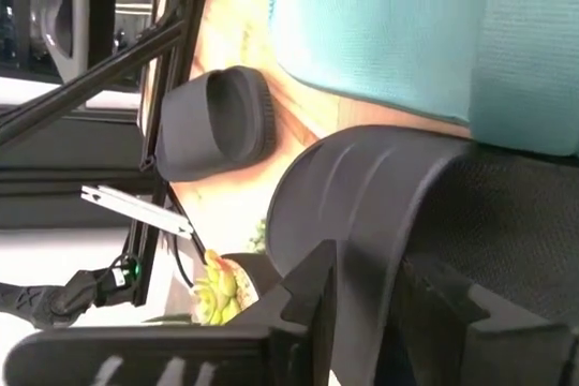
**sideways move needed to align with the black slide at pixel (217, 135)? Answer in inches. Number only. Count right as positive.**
-4.7

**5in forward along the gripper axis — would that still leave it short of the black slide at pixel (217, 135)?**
yes

